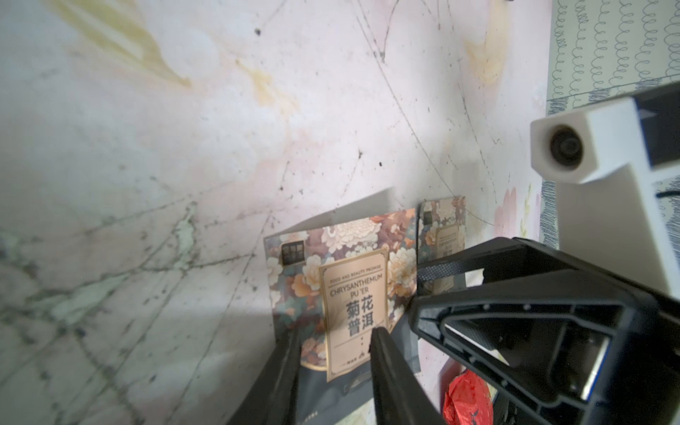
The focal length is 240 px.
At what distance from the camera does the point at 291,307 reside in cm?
9.7

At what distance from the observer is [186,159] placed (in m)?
0.069

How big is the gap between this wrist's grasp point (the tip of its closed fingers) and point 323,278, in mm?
24

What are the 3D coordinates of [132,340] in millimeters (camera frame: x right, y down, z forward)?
(-55, 34, 64)

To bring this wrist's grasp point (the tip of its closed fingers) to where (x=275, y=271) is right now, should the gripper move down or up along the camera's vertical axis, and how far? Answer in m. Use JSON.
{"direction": "up", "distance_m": 0.027}

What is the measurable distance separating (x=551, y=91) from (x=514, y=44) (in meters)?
0.326

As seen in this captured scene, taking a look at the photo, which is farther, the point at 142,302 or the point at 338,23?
the point at 338,23

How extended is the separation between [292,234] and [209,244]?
3.0 centimetres

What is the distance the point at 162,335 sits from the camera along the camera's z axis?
69 millimetres

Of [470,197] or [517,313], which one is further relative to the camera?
[470,197]

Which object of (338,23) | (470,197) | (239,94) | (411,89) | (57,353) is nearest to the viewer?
(57,353)

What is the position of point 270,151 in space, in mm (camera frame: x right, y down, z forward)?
(-23, -19, 86)

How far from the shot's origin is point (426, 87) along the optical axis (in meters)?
0.154

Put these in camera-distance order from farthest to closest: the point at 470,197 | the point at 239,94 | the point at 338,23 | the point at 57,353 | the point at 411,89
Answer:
the point at 470,197
the point at 411,89
the point at 338,23
the point at 239,94
the point at 57,353

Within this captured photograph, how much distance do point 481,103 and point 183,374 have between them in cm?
27.4

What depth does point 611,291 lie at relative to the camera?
9.8cm

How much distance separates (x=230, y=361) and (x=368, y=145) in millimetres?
102

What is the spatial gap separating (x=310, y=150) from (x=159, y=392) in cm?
8.7

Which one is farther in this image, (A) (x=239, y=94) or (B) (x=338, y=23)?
(B) (x=338, y=23)

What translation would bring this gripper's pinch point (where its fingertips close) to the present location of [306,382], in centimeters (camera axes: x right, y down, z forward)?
(-1.3, 2.2, 0.9)

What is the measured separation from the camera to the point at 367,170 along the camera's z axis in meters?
0.121

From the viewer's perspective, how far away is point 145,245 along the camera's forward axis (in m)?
0.065

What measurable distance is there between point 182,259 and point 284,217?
0.035 metres

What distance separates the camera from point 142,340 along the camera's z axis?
0.215 ft

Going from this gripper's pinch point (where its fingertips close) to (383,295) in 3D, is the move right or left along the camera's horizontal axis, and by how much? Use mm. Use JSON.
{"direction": "right", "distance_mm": 27}

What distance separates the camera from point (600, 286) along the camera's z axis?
10.2 cm

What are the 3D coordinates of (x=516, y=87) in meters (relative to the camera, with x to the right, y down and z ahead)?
(0.232, -0.143, 0.304)
